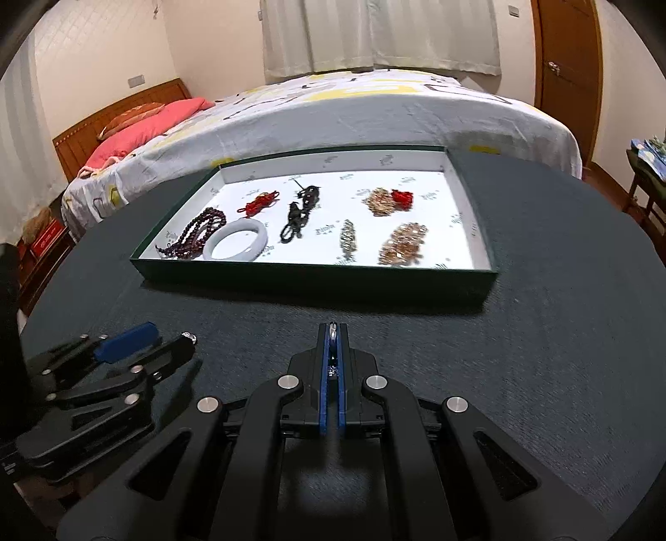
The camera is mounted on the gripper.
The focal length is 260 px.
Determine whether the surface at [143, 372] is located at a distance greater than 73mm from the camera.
yes
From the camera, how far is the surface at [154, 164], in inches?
22.7in
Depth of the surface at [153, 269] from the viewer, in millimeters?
207mm
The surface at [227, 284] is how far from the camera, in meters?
0.194m
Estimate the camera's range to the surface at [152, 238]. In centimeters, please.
24.2cm
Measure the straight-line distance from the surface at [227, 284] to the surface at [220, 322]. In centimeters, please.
3.2cm
